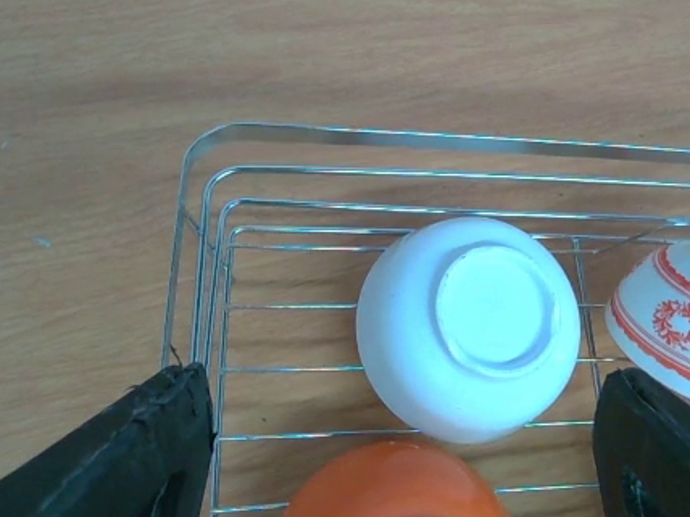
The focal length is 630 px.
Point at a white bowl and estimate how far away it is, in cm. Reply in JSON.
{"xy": [469, 332], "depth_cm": 27.3}
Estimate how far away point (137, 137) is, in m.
0.355
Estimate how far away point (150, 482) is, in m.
0.075
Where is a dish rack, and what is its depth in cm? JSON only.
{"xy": [290, 208], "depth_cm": 36.1}
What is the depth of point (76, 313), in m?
0.312
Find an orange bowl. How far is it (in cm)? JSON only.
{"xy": [394, 504], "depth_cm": 24.5}
